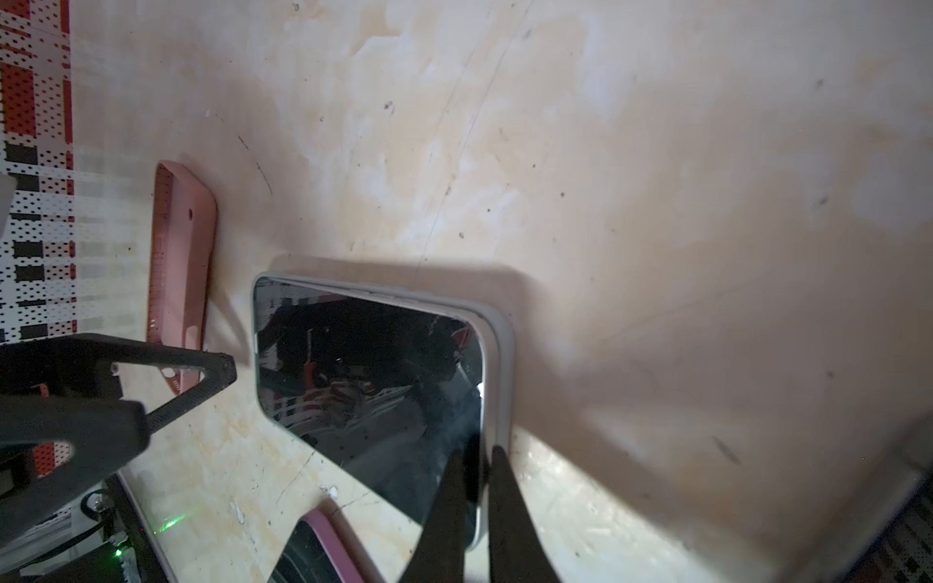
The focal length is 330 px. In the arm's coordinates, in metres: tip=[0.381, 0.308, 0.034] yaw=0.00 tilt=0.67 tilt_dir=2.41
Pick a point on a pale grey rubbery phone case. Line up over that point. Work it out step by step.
Pale grey rubbery phone case: at (499, 363)
Where the gripper would land: (500, 438)
Error right in the image ≈ 0.004 m
Error up in the image ≈ 0.027 m
Image right, in the arm's axes = (cos(yaw), sin(yaw)) = (cos(0.00), sin(0.00)) = (1.000, 0.000)
Image up, in the arm's axes = (-sin(yaw), cos(yaw)) = (0.000, 1.000)
Move = error right * image right + error up * image up = 0.004 * (1.000, 0.000) + 0.027 * (0.000, 1.000) = (0.004, 0.027) m
New position = tip + move = (0.381, 0.308) + (0.004, 0.027) = (0.385, 0.335) m
Length of the move = sqrt(0.004^2 + 0.027^2) = 0.027 m
Already lined up (within 0.02 m)? 0.027 >= 0.02, so no
